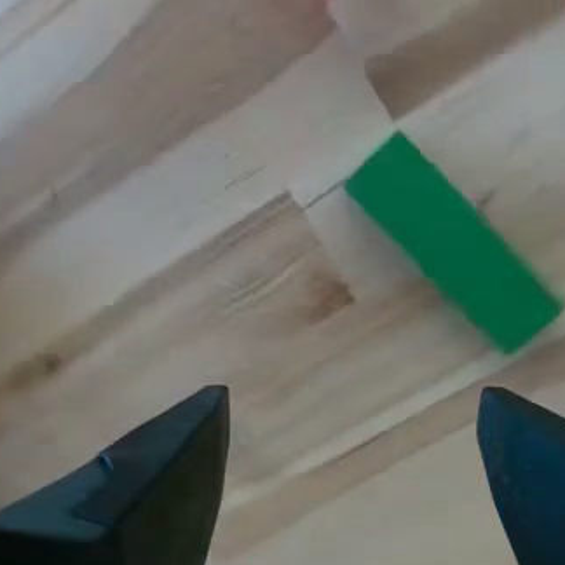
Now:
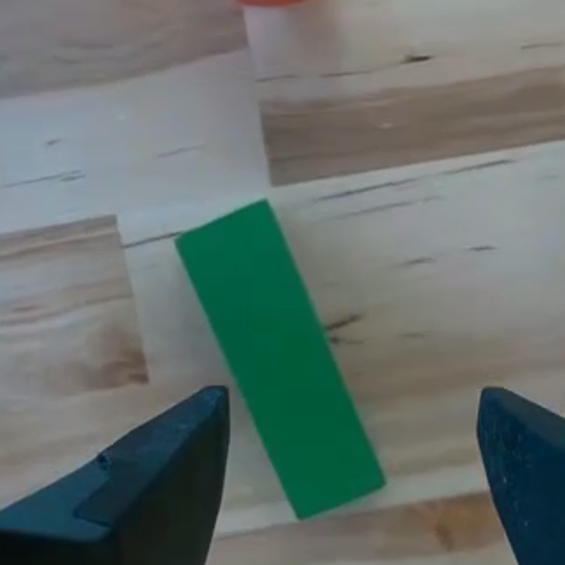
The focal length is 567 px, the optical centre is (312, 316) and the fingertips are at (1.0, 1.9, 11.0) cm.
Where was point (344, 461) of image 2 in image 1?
[526, 305]
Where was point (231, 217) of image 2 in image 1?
[378, 153]
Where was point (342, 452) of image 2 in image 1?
[522, 299]
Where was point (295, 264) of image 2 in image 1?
[438, 167]
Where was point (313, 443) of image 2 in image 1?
[500, 295]
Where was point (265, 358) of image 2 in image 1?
[442, 245]
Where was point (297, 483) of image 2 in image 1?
[500, 332]
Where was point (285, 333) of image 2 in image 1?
[450, 220]
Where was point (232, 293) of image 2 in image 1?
[400, 207]
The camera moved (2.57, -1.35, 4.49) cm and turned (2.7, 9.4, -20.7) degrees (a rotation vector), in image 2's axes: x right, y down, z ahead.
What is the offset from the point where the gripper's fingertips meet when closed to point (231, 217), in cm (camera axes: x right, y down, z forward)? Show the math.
In image 1: (378, 153)
Lens distortion: small
Without the rotation = (378, 153) rotated by (-2.7, -9.4, 20.7) degrees = (334, 199)
Shift in x = 334 - 231 = 103 px
Pixels from centre = 334 - 312 = 22 px
Depth = (focal length × move right - pixels from centre × move ahead) / shift = (567 × 2.57 - 22 × 4.49) / 103 = (1457.19 - 98.78) / 103 = 1358.41 / 103 = 13.2 cm
Right of the camera = (x - centre x) × depth / focal length = (231 - 312) × 13.2 / 567 = -1.9 cm
Down from the camera = (y - centre y) × depth / focal length = (217 - 316) × 13.2 / 567 = -2.3 cm
Offset = (right, down, depth) - fingertips = (-1.9, -2.3, 13.2) - (1.0, 1.9, 11.0) = (-2.9, -4.2, 2.2) cm
Is that point where the fingertips would close? no
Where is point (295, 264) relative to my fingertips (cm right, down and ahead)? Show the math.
In image 1: (438, 167)
Lens distortion: small
Without the rotation = (438, 167) rotated by (-2.7, -9.4, 20.7) degrees = (382, 234)
Shift in x = 382 - 295 = 87 px
Pixels from centre = 382 - 312 = 70 px
Depth = (focal length × move right - pixels from centre × move ahead) / shift = (567 × 2.57 - 70 × 4.49) / 87 = (1457.19 - 314.3) / 87 = 1142.89 / 87 = 13.1 cm
Right of the camera = (x - centre x) × depth / focal length = (295 - 312) × 13.1 / 567 = -0.4 cm
Down from the camera = (y - centre y) × depth / focal length = (264 - 316) × 13.1 / 567 = -1.2 cm
Offset = (right, down, depth) - fingertips = (-0.4, -1.2, 13.1) - (1.0, 1.9, 11.0) = (-1.4, -3.1, 2.1) cm
Is that point where the fingertips would close? no
